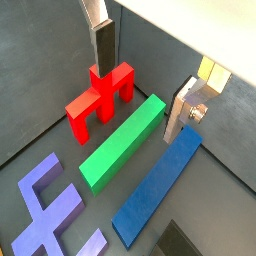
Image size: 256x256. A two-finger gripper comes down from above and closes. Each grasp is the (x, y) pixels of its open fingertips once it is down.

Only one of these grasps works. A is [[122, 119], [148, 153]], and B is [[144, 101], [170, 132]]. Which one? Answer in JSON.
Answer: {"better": "A", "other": "off_balance"}

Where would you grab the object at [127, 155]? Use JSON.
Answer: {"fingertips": [[117, 126], [135, 165]]}

